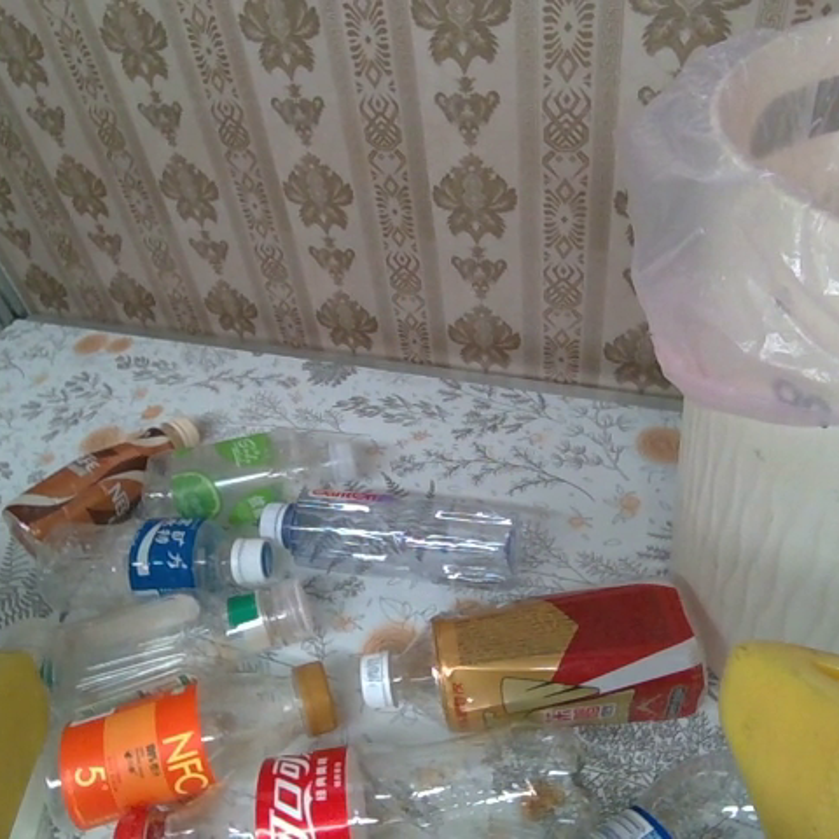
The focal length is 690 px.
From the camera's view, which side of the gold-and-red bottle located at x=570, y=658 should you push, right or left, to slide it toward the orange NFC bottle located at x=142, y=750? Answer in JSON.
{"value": "right"}

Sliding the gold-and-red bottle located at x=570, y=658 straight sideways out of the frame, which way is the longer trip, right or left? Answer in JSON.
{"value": "left"}

